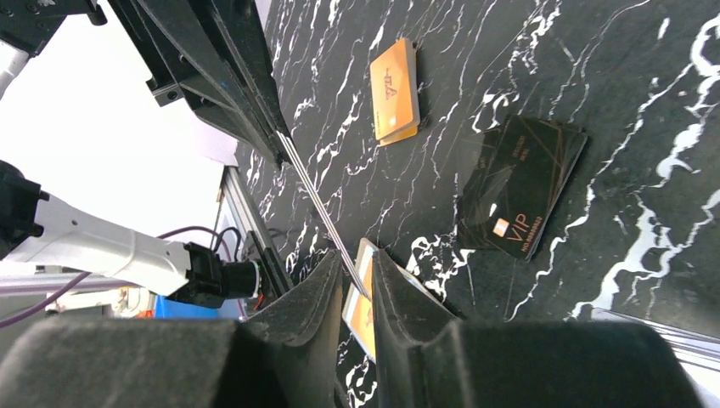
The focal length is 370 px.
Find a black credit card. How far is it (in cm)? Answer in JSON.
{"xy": [538, 150], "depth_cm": 23.7}
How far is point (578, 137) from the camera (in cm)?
21.7
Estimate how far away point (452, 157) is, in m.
0.307
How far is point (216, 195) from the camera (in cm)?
86.4
